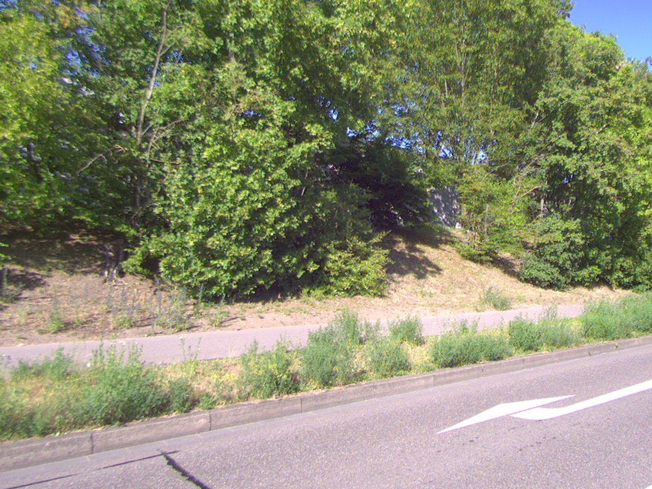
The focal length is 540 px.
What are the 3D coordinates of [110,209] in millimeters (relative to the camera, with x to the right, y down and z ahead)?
(-4241, -651, 11154)

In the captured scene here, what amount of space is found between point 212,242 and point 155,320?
168 cm

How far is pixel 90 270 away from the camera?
10730mm

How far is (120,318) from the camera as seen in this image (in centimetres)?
908

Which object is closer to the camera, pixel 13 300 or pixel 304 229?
pixel 13 300

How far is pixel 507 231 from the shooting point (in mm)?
20647

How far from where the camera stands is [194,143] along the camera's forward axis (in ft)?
36.2

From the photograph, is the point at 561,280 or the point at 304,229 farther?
the point at 561,280

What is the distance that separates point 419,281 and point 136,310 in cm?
828

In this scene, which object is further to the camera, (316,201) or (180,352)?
(316,201)

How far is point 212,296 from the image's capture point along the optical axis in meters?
10.8

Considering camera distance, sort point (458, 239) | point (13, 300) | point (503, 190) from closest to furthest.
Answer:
point (13, 300) < point (458, 239) < point (503, 190)

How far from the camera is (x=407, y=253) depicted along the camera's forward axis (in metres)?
16.8

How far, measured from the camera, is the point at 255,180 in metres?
10.2

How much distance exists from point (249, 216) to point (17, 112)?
13.0 feet

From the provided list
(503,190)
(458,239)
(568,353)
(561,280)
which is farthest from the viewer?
(503,190)

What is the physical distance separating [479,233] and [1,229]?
13.7 meters

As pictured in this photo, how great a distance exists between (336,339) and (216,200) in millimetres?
3892

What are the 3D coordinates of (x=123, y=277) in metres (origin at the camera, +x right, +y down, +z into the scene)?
(-3.89, 0.63, 10.82)

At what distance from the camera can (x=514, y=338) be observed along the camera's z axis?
8.40 m

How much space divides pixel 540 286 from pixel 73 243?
13.7 metres

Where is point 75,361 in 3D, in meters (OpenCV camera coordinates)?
(-2.97, 1.35, 6.70)

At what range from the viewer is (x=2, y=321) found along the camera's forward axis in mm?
8538
